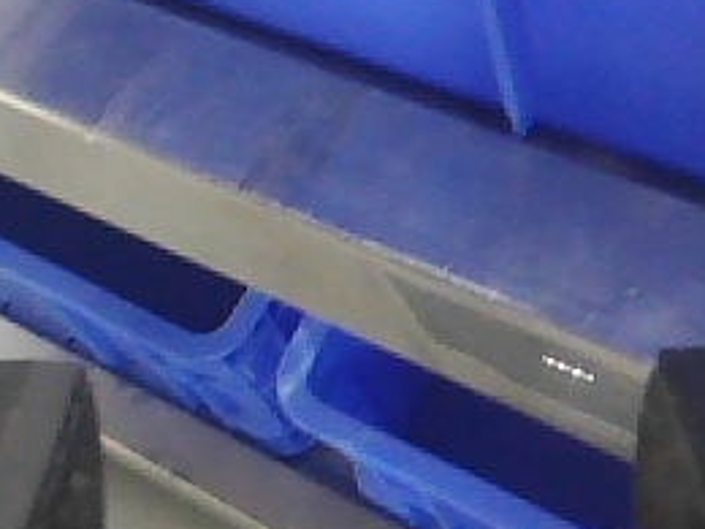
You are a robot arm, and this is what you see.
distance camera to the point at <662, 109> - 10.4 in
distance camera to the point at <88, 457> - 4.5 in
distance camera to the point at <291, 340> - 27.4 in
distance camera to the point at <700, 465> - 4.1 in
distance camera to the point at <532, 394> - 12.1 in
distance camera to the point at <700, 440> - 4.1 in
